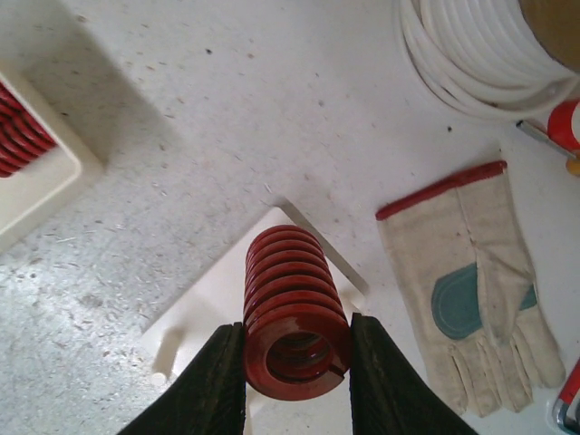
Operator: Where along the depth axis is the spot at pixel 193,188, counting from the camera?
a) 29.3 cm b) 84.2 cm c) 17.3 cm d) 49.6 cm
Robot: a)
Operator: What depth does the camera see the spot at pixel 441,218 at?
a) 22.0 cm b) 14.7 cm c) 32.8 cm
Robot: c)
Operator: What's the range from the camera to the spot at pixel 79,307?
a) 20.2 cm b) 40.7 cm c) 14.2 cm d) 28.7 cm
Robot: d)
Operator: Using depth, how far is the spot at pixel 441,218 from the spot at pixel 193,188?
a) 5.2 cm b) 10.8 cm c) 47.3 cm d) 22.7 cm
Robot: d)
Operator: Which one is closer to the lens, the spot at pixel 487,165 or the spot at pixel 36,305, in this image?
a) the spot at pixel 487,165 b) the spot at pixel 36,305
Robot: b)
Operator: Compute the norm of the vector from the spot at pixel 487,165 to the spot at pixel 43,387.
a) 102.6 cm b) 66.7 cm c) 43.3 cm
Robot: c)
